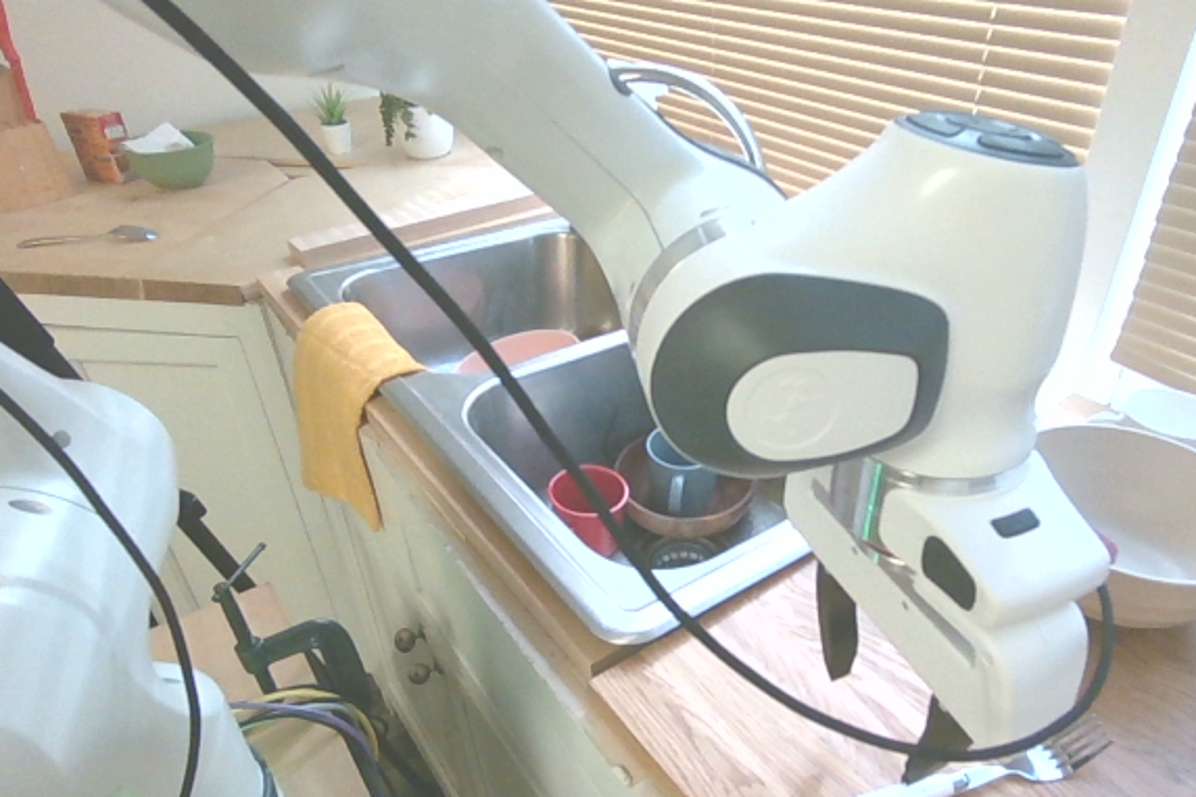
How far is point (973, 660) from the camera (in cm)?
36.4
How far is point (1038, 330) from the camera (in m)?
0.31
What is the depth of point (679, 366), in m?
0.29
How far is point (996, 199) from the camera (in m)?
0.28
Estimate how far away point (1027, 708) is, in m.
0.35
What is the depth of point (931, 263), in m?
0.29
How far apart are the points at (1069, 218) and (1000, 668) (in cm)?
17.7
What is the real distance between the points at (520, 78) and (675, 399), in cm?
14.3
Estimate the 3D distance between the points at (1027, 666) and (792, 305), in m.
0.18
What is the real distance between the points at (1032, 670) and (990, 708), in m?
0.03
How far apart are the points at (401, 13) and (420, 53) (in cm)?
3.7
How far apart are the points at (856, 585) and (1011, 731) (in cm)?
11.5
